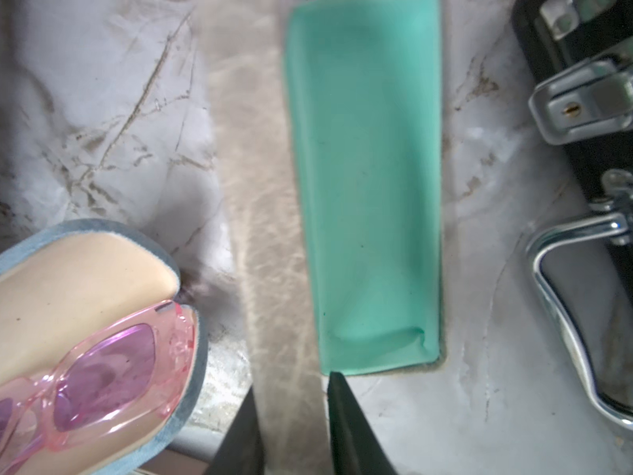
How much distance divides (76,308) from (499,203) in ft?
0.71

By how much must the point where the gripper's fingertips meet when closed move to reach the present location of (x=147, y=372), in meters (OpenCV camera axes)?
(-0.070, 0.005, 0.019)

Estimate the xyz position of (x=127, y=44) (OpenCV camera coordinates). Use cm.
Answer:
(-9.7, -9.2, 13.0)

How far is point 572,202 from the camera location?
5.74 inches

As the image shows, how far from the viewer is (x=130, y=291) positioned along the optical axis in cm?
12.4

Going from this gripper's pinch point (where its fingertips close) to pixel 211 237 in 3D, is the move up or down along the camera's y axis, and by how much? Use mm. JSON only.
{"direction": "up", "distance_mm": 50}

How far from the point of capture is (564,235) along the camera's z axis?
0.431ft

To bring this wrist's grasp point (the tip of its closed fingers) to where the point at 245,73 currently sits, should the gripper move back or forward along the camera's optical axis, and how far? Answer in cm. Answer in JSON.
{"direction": "back", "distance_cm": 3.7}

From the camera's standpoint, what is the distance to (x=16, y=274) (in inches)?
3.93

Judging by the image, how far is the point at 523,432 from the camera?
0.522 ft

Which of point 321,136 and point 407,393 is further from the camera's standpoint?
point 407,393

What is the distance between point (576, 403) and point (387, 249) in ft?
0.45

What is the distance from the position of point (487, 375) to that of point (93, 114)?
25.0 cm

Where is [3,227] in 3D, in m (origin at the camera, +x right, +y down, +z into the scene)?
(-0.171, -0.005, 0.135)

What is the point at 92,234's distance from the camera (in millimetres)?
96

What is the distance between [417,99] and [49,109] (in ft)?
0.62

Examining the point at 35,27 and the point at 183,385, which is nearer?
the point at 183,385

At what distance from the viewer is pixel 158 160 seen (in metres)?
0.14

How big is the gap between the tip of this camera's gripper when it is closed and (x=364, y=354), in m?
0.06

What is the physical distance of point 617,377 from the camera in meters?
0.16

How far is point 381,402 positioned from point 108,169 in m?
0.19

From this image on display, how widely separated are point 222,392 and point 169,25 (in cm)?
18.4

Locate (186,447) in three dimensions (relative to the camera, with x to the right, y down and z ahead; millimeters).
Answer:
(-77, 115, 153)

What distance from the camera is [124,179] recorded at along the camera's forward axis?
0.451ft

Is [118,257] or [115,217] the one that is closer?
[118,257]
